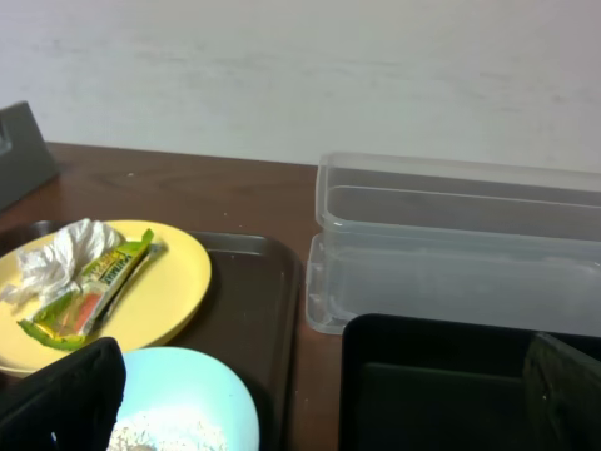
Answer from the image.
To center the light blue bowl @ column 178, row 377 on the tool axis, the gripper moves 8.3 cm left and 11.4 cm down.
To grasp the snack wrapper @ column 59, row 325, the jaws have to slide left.
